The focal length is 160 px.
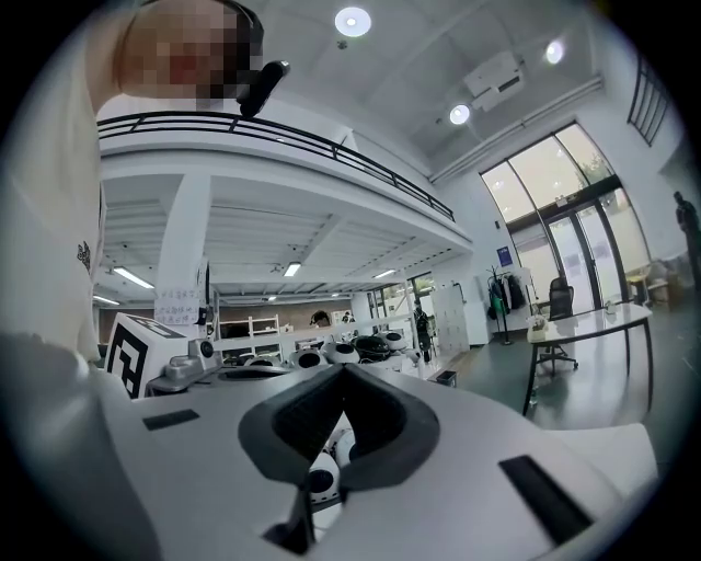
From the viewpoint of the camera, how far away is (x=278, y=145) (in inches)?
43.50

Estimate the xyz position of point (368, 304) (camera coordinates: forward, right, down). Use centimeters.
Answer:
(521.0, 59.8, 77.5)

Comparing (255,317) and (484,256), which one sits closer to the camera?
(484,256)

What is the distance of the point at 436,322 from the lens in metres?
3.936

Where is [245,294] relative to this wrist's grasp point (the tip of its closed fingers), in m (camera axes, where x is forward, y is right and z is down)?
(1.316, -0.986, 0.084)

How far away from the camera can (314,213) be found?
1963 mm

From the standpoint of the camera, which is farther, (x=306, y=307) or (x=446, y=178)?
(x=306, y=307)

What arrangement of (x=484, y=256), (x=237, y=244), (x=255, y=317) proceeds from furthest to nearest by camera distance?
(x=255, y=317) → (x=484, y=256) → (x=237, y=244)

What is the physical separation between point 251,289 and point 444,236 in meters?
3.093

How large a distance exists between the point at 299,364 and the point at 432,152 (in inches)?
237.02

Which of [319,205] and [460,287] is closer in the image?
[319,205]

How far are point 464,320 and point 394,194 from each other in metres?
3.281

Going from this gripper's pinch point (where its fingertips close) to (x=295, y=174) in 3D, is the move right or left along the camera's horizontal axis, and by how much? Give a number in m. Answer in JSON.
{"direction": "left", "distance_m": 0.478}

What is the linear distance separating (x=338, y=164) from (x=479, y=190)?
417.1 centimetres

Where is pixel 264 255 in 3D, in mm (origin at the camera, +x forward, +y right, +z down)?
(2786, -1549, -436)

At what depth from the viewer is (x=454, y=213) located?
13.043 ft

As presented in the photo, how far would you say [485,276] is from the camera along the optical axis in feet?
10.789

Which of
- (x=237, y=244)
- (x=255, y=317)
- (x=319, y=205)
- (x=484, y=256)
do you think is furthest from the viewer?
(x=255, y=317)

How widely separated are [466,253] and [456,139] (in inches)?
133.19

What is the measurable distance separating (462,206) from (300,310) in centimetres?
593.2

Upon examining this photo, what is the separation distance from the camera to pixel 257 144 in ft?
3.254

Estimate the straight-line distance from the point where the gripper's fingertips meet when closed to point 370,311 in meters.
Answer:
5.164

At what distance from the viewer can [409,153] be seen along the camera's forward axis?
360.1 centimetres

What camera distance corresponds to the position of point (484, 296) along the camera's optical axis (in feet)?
10.722

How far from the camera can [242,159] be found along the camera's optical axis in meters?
1.006

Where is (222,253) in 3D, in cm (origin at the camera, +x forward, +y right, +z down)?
(238.9, -216.0, -44.6)

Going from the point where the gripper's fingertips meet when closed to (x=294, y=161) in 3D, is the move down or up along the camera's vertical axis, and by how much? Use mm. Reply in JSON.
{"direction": "up", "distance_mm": 1092}
